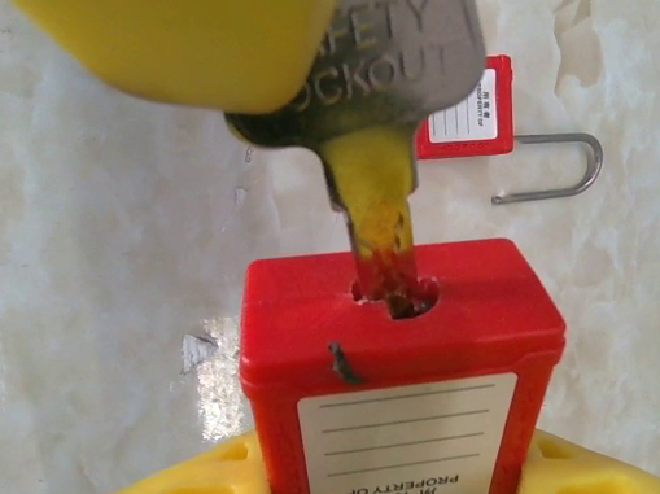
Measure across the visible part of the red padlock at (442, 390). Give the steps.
Real size: about 3.6 cm
Edges: (253, 407), (547, 381)
Size in the image = sqrt((547 - 253)^2 + (407 - 381)^2) = 295 px
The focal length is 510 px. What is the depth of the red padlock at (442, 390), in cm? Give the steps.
Distance from the camera = focal length * real size / size in the image = 510 * 3.6 / 295 = 6.2 cm
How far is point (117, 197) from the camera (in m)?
0.183
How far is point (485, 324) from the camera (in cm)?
6.0
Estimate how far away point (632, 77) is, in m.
0.246
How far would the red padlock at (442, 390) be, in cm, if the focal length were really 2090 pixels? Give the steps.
Distance from the camera = focal length * real size / size in the image = 2090 * 3.6 / 295 = 25.5 cm
